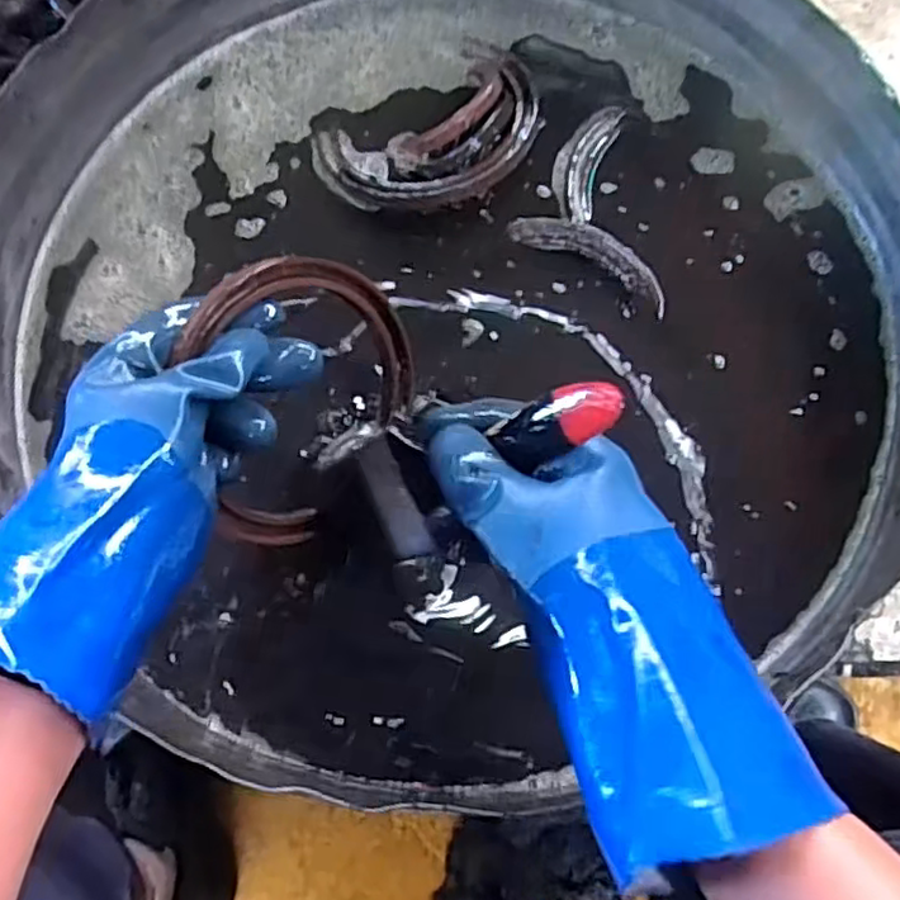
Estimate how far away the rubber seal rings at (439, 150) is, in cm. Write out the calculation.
Opposite edges: (327, 188), (537, 89)
Actual size: about 15.6 cm
Size in pixels = sqrt((537 - 327)^2 + (188 - 89)^2) = 232 px
Focal length: about 800 px
Depth = focal length * actual size / size in pixels = 800 * 15.6 / 232 = 53.8 cm
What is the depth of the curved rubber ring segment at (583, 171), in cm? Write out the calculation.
Opposite edges: (610, 105), (569, 221)
Actual size: about 8.4 cm
Size in pixels = sqrt((610 - 569)^2 + (221 - 105)^2) = 123 px
Depth = focal length * actual size / size in pixels = 800 * 8.4 / 123 = 54.6 cm
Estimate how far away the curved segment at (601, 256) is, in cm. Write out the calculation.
Opposite edges: (509, 223), (665, 306)
Actual size: about 11.7 cm
Size in pixels = sqrt((665 - 509)^2 + (306 - 223)^2) = 177 px
Depth = focal length * actual size / size in pixels = 800 * 11.7 / 177 = 52.9 cm
